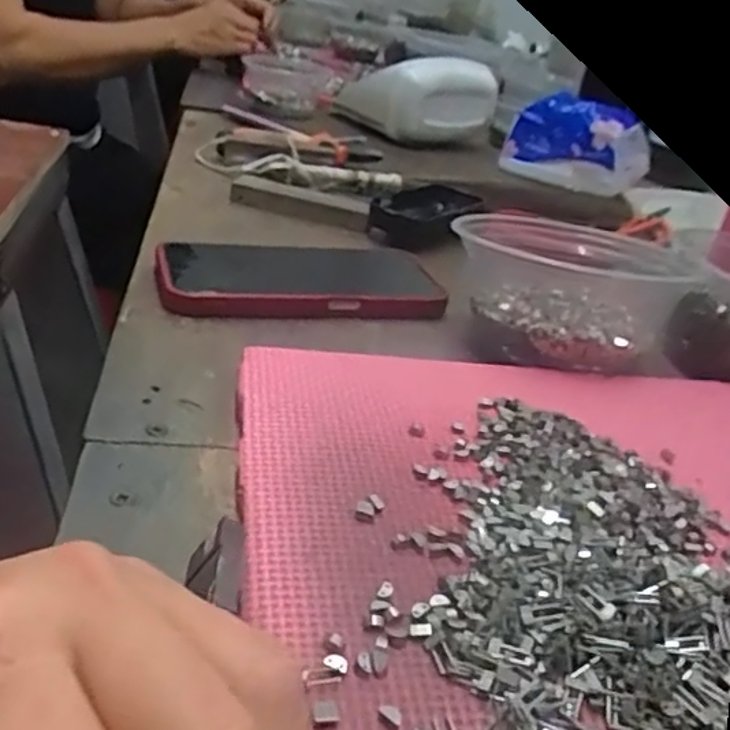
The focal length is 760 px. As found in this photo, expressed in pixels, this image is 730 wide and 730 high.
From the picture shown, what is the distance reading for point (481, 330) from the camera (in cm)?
41.7

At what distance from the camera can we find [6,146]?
725 millimetres

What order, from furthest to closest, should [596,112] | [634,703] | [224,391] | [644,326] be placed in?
[596,112] > [644,326] > [224,391] > [634,703]

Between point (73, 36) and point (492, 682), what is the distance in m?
0.94

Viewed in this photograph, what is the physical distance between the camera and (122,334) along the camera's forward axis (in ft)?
1.26

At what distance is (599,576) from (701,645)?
0.113 ft

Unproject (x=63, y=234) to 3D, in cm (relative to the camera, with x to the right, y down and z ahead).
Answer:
(-34.2, -14.8, 86.7)

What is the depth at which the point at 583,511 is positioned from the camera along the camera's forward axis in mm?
270

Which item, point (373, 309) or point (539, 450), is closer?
point (539, 450)

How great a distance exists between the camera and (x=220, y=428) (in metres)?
0.32

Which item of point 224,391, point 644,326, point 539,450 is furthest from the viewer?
point 644,326

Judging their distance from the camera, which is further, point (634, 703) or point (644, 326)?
point (644, 326)

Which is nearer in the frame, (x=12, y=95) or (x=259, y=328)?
(x=259, y=328)

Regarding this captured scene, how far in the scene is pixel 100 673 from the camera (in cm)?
13.3

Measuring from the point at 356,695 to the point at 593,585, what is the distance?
86 millimetres

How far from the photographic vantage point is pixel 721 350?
1.392 feet

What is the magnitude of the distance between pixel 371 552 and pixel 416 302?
22.0 cm

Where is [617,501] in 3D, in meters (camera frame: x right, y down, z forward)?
(0.092, 0.050, 0.279)

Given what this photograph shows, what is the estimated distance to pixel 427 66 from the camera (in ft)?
2.90

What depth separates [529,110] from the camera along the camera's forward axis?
2.709ft

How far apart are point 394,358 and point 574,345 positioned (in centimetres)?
9.3

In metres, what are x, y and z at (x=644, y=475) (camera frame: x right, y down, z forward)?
(0.112, 0.044, 0.306)

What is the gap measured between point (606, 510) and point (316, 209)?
14.48 inches
